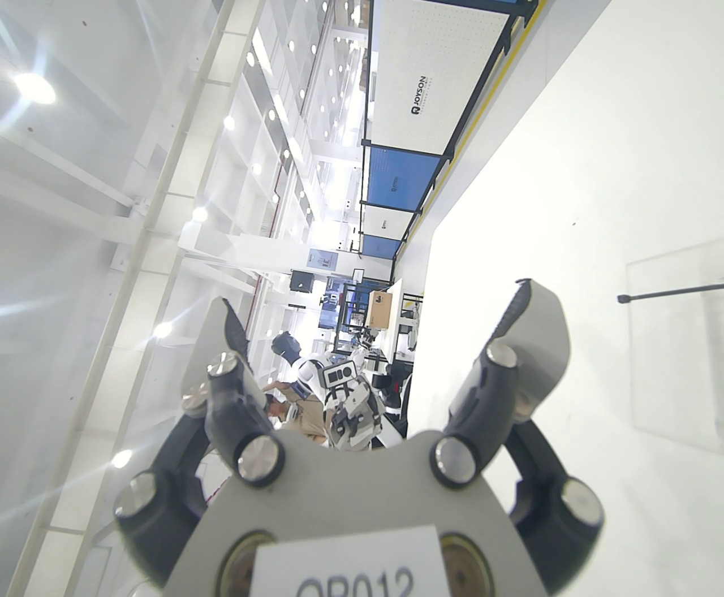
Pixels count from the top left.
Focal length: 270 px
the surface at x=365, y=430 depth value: 36.5cm.
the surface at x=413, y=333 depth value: 321.9cm.
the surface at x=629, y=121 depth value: 21.2cm.
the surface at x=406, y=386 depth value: 199.7cm.
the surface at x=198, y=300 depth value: 455.0cm.
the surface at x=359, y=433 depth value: 36.4cm.
